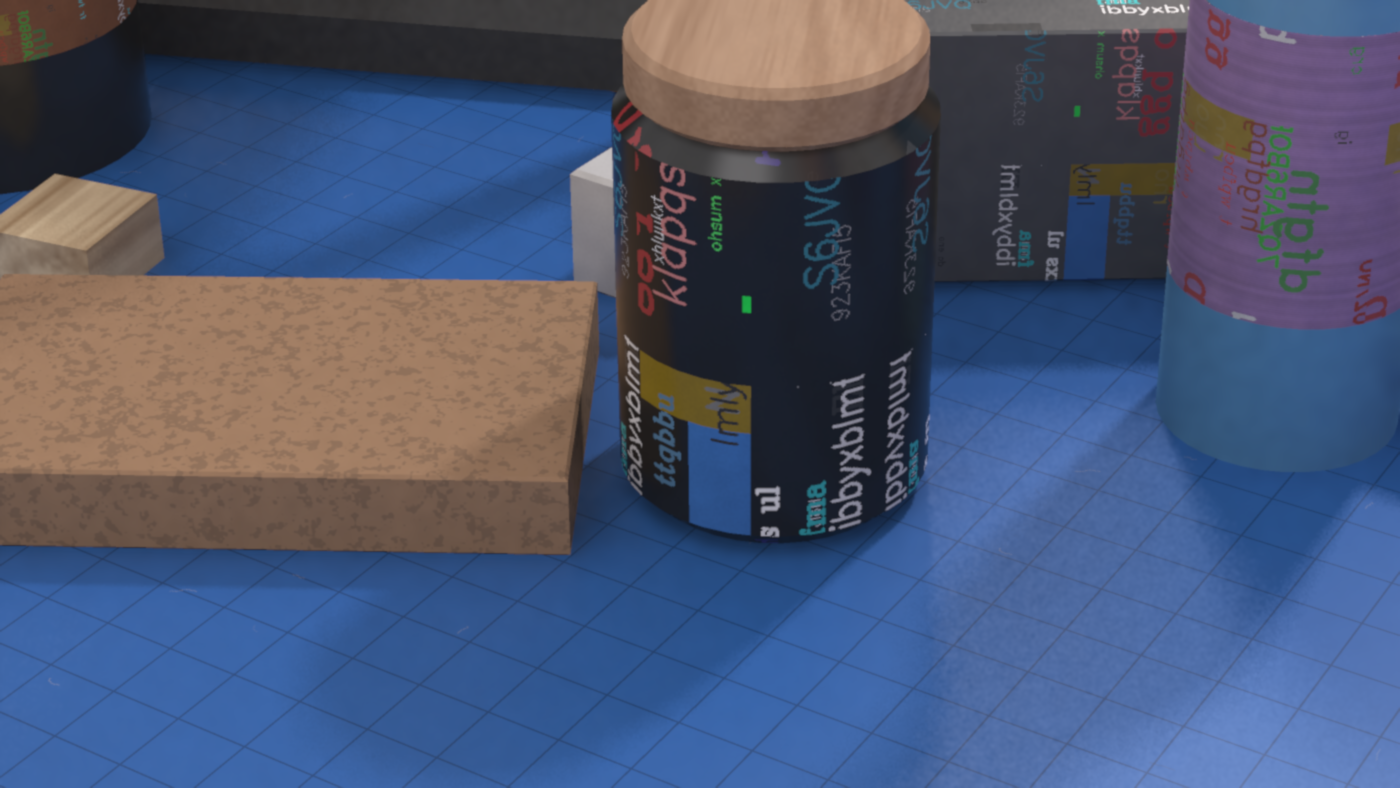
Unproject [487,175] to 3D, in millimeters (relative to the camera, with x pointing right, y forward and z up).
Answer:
(-62, 841, 64)

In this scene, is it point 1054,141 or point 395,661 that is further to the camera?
point 1054,141

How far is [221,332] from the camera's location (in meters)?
0.721

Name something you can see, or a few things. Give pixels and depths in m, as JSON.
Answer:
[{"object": "block", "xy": [81, 230], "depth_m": 0.772}]

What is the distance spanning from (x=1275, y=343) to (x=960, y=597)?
0.328 ft

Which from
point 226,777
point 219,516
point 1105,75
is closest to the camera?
point 226,777

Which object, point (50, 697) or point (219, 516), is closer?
point (50, 697)

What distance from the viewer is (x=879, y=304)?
646 millimetres

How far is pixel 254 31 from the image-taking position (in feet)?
2.948

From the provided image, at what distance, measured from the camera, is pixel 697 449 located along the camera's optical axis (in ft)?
2.174

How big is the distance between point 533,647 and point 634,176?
0.351 ft

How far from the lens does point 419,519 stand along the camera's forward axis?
670 mm

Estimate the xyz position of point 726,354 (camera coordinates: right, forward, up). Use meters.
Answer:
(0.006, 0.646, 0.009)

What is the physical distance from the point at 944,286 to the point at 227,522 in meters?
0.216

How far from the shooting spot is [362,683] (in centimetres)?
63.2

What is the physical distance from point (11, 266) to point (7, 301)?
4.3cm

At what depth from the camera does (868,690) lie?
0.629 metres

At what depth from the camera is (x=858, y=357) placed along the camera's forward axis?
2.132 ft
